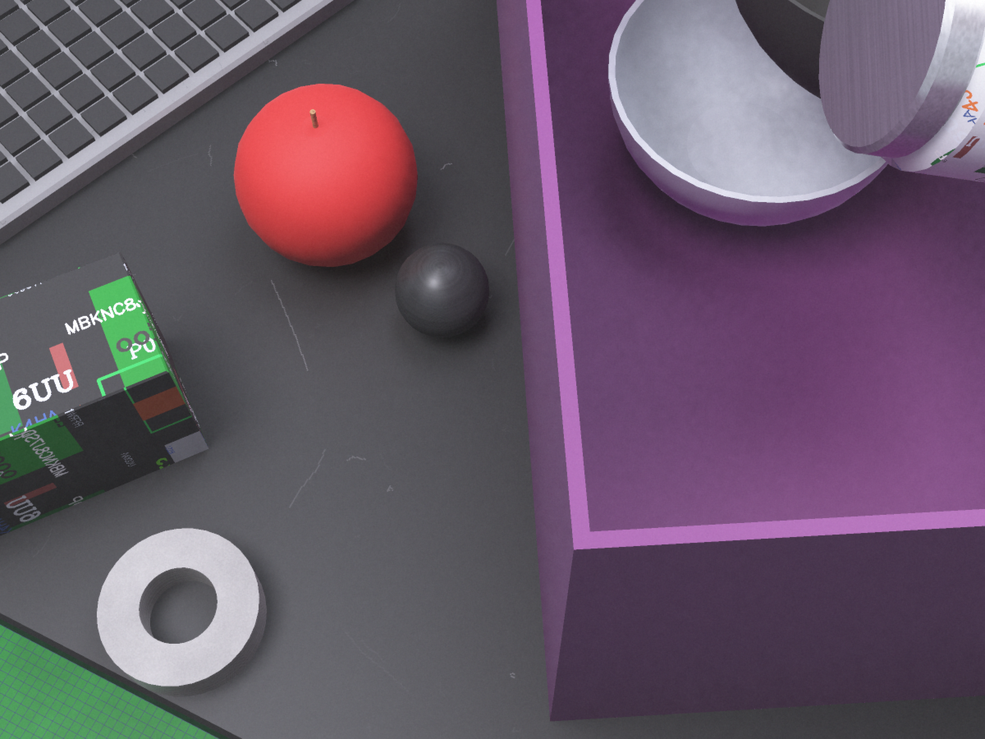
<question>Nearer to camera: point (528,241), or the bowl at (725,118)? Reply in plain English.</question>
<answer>Point (528,241) is closer.</answer>
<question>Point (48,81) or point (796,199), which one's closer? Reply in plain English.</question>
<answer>Going with point (796,199).</answer>
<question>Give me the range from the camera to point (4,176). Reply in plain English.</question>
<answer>Approximately 25.3 inches.</answer>
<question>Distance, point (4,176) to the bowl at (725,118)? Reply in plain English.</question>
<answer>They're about 13.8 inches apart.</answer>
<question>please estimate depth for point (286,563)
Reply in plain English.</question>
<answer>Maybe 22.6 inches.</answer>
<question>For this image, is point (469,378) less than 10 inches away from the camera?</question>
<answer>nope</answer>
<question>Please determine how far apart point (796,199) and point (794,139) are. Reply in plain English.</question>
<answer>Close to 3.7 inches.</answer>
